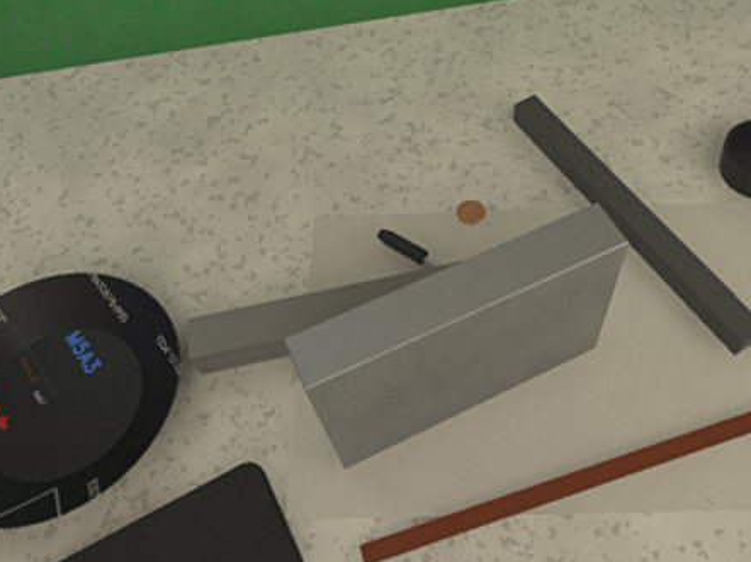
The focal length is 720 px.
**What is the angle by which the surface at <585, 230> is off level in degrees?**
0

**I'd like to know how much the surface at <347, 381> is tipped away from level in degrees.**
89

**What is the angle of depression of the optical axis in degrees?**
58

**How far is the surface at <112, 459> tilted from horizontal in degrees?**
33

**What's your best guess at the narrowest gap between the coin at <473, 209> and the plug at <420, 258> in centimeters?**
3.6

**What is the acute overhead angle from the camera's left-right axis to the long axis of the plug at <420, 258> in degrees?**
37

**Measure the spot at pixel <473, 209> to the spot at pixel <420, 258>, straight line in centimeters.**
5.7

